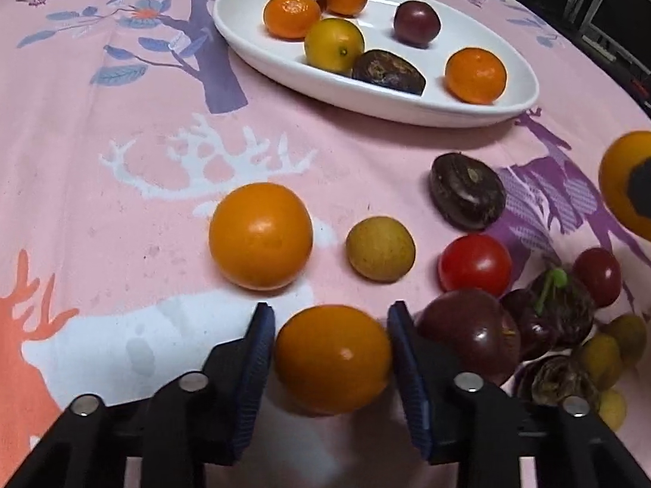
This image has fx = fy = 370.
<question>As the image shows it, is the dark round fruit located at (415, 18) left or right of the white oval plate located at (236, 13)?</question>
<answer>Right</answer>
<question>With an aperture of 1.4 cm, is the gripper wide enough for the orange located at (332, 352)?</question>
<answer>No</answer>
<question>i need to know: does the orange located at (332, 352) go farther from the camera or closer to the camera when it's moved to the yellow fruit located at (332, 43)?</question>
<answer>Farther</answer>
